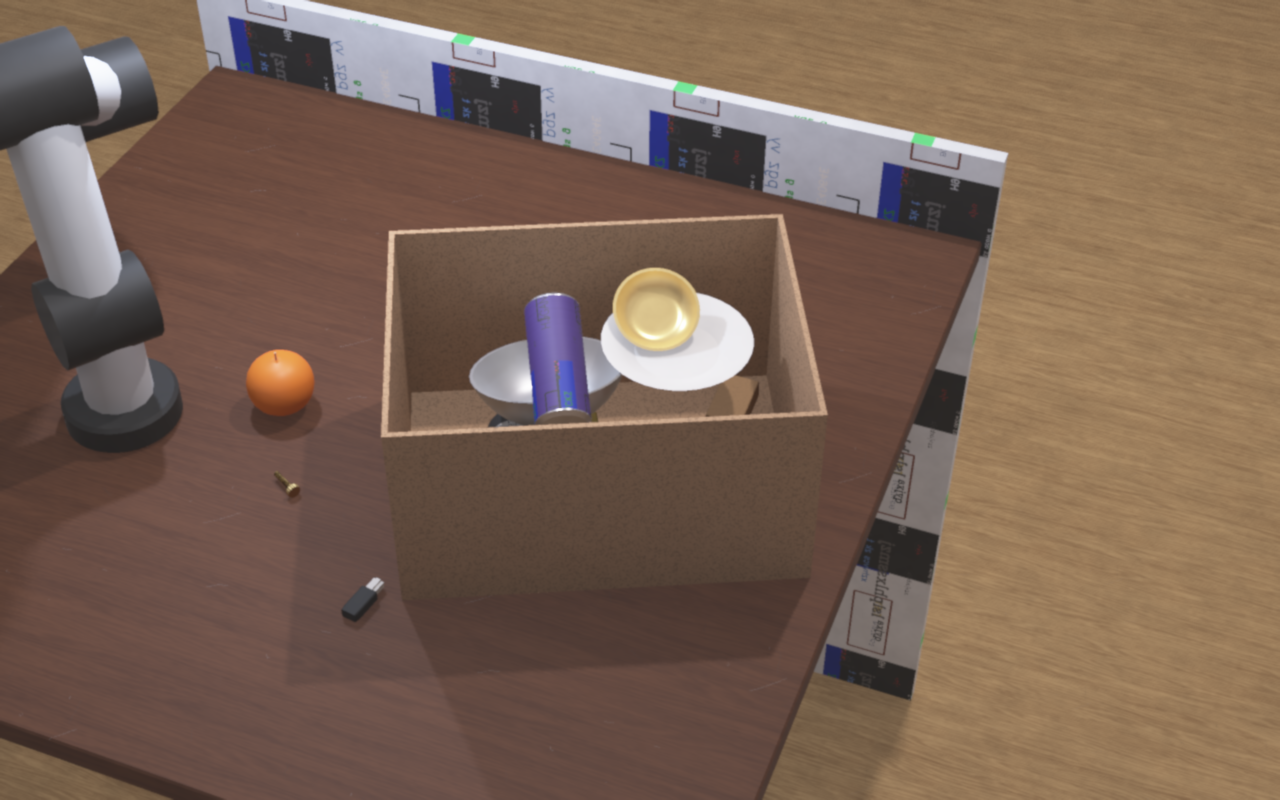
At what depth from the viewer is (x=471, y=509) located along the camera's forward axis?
5.494ft

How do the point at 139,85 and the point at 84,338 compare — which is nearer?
the point at 84,338

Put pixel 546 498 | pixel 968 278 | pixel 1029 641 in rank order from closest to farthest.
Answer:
1. pixel 546 498
2. pixel 968 278
3. pixel 1029 641

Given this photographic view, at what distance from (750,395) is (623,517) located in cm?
23.1

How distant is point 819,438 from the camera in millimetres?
1647

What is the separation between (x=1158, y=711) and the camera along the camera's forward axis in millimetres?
2760

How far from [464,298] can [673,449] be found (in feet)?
1.165

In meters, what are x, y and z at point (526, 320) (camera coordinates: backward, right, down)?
(-1.726, -0.108, -0.076)

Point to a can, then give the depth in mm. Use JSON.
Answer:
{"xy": [557, 360], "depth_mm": 1683}

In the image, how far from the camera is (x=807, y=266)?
7.009 feet

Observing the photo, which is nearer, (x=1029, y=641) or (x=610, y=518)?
(x=610, y=518)

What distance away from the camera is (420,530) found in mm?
1688

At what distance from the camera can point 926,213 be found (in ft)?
7.137

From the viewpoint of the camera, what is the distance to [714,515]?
5.596 feet

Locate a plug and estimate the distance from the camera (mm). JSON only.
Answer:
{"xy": [362, 600], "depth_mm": 1737}

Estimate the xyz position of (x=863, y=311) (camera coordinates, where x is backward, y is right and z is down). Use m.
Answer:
(-2.076, 0.257, -0.102)

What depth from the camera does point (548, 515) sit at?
5.538 ft

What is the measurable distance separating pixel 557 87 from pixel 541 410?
715 millimetres

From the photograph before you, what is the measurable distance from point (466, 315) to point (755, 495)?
0.399 m
